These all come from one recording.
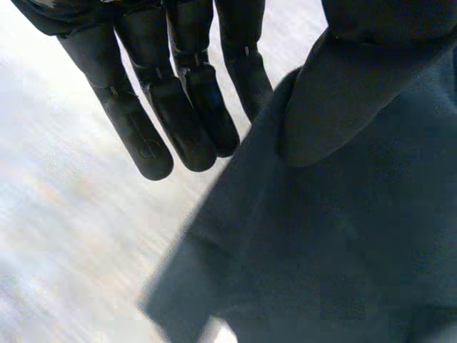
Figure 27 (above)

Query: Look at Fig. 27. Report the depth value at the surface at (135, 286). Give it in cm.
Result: 53.8 cm
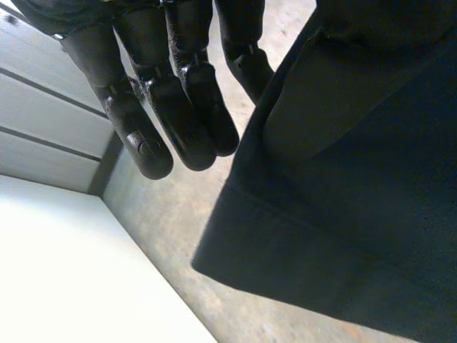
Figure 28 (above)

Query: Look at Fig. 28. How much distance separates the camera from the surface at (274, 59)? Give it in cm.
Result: 84.1 cm
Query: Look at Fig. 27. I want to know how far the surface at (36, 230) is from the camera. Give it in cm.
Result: 53.9 cm
